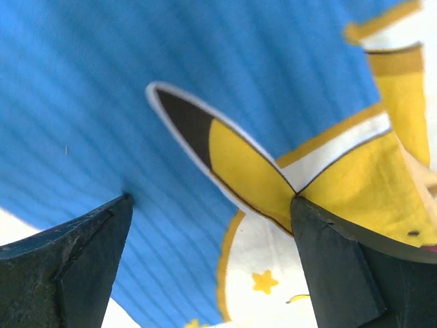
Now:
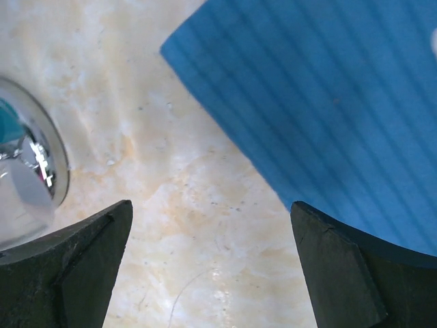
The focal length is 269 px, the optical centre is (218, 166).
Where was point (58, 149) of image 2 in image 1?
out of view
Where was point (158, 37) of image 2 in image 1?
out of view
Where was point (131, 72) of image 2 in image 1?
out of view
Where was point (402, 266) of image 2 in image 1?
on the gripper
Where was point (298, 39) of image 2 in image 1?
out of view
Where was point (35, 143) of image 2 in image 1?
out of view
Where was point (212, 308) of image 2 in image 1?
out of view
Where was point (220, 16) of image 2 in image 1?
out of view
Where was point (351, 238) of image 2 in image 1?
on the gripper
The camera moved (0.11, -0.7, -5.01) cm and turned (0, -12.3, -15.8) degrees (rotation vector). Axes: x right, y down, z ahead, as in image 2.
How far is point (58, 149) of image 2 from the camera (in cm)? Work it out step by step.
In image 1: out of view, so can't triangulate
Depth ≈ 24.9 cm
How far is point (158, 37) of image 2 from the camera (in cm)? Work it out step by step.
In image 1: out of view, so can't triangulate
Depth ≈ 18.1 cm
